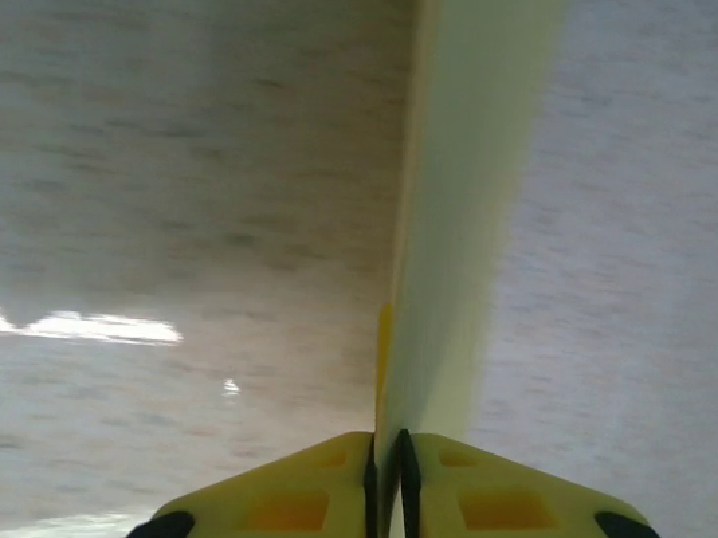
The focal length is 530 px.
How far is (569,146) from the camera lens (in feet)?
0.509

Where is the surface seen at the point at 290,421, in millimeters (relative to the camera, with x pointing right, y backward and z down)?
(-19, -147, 42)

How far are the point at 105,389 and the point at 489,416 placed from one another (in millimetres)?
127

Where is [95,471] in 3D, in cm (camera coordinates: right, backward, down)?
(-6.2, -12.6, 4.8)

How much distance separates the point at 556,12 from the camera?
0.440 feet

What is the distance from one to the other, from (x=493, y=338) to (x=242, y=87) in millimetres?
112

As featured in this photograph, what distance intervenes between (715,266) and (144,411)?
233mm

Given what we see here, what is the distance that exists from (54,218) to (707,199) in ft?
0.722

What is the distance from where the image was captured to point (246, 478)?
72 mm

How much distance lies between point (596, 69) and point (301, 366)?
11.9 centimetres

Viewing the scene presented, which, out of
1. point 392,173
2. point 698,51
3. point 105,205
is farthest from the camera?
point 698,51

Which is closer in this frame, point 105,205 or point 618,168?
point 105,205

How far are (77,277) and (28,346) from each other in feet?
0.057

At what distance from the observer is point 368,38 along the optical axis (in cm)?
11.5

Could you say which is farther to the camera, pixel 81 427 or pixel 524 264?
pixel 524 264

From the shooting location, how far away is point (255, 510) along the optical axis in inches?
2.75

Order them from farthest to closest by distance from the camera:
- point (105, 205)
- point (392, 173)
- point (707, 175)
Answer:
point (707, 175) > point (392, 173) > point (105, 205)

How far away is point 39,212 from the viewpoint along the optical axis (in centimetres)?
10.0

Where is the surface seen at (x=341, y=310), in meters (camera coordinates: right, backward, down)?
(-0.005, -0.140, 0.011)

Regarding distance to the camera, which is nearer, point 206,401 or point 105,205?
point 105,205

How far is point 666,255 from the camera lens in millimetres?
202

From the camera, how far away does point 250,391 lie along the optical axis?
137mm

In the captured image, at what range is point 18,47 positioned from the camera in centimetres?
8.9
